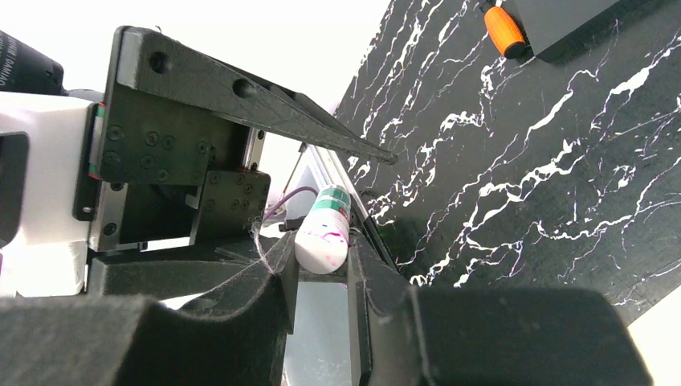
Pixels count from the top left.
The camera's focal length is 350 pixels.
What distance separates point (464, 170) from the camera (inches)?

17.0

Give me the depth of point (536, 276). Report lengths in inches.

13.8

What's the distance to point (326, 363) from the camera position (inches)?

27.2

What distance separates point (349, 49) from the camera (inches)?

25.8

